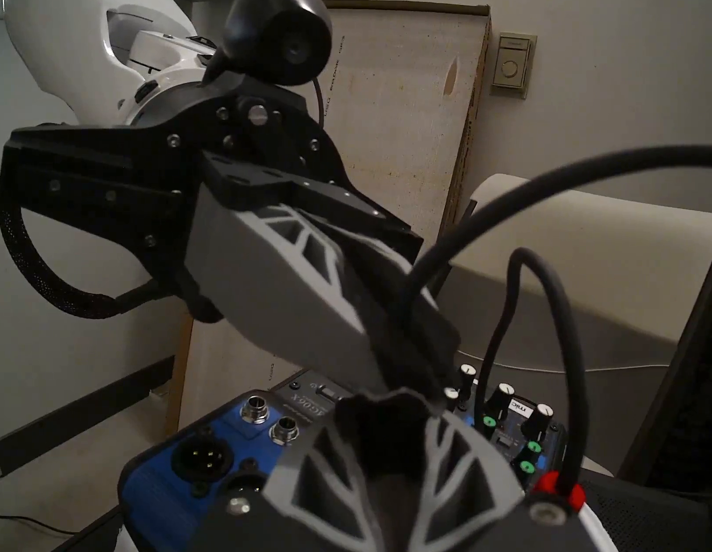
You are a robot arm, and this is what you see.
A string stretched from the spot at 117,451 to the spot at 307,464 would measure 1.31 m.
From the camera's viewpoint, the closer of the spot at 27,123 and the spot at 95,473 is the spot at 27,123.
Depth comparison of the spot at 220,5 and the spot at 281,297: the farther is the spot at 220,5.
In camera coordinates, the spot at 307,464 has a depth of 0.09 m.
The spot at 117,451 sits 1.13 m from the camera.
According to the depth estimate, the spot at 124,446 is 1.16 m from the camera.
